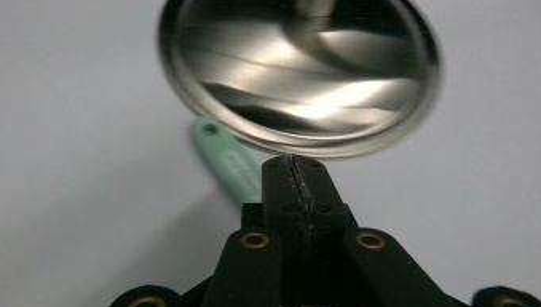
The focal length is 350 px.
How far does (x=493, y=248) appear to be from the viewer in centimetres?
14.3

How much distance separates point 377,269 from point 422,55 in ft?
0.510

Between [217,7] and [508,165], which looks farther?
[217,7]

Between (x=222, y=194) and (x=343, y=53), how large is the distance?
0.312 feet

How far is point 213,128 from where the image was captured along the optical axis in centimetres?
15.2

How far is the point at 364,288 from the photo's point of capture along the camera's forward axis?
61mm

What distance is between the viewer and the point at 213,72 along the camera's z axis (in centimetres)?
16.4

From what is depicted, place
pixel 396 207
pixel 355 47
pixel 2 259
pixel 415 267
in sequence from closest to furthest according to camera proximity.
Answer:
1. pixel 415 267
2. pixel 2 259
3. pixel 396 207
4. pixel 355 47

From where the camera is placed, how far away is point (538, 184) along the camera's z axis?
0.525 feet

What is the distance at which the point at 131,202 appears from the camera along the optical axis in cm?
13.4

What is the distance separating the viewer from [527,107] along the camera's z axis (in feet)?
0.600

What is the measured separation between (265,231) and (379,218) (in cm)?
8.3

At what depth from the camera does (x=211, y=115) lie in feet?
0.510

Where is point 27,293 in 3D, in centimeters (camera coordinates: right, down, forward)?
(-8.4, 4.8, 11.5)

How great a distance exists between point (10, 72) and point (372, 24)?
181 mm

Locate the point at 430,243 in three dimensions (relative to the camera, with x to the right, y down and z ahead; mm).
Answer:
(64, 36, 140)

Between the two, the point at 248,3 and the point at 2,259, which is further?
the point at 248,3

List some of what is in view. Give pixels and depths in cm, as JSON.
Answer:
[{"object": "mint-green handle", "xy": [229, 159], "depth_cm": 14.4}]
